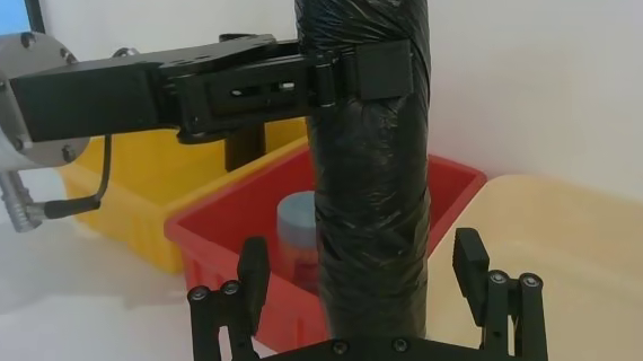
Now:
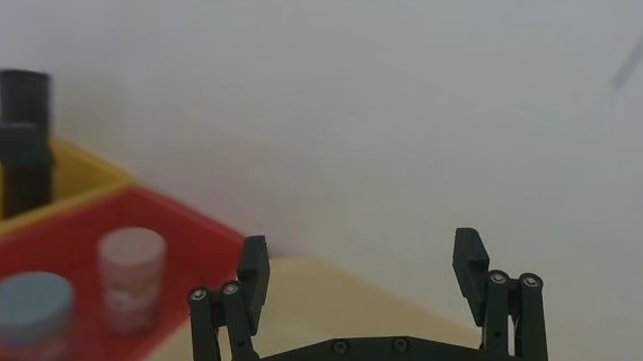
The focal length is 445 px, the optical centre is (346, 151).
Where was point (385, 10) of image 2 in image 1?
out of view
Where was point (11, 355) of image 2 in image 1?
[310, 266]
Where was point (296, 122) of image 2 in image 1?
[509, 43]
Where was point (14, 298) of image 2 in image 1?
[304, 216]
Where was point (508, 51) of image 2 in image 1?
out of view
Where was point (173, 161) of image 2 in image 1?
hidden
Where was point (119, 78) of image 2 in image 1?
hidden
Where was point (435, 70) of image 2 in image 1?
out of view
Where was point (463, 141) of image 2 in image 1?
out of view
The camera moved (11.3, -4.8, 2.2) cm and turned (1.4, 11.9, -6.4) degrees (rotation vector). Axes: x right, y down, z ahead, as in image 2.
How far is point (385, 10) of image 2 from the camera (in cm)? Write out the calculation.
In image 1: out of view, so can't triangulate
Depth by eye ~ 33.3 cm
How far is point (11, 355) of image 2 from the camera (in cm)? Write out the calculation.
In image 1: (310, 266)
Lens distortion: small
Without the rotation = (310, 266) rotated by (-1.4, -11.9, 6.4) degrees = (199, 273)
Disparity in x = 199 - 11 = 188 px
Pixels from centre = 199 - 346 = -147 px
Depth = (focal length * move right - pixels from centre * move ahead) / disparity = (445 * 11.3 - (-147) * 2.2) / 188 = (5028.5 - (-323.4)) / 188 = 5351.9 / 188 = 28.5 cm
